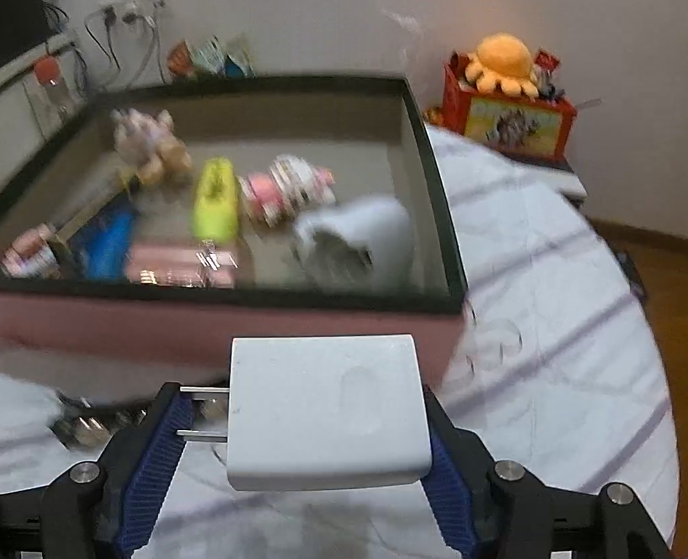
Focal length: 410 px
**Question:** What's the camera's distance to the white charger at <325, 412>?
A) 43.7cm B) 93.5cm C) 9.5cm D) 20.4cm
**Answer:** C) 9.5cm

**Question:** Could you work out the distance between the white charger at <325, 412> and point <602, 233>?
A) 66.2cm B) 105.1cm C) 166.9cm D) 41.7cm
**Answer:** C) 166.9cm

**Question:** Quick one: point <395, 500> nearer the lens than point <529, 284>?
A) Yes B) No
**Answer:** A) Yes

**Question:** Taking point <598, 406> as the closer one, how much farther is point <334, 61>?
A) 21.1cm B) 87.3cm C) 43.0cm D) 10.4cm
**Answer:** B) 87.3cm

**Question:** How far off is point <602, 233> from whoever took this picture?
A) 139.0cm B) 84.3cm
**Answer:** A) 139.0cm

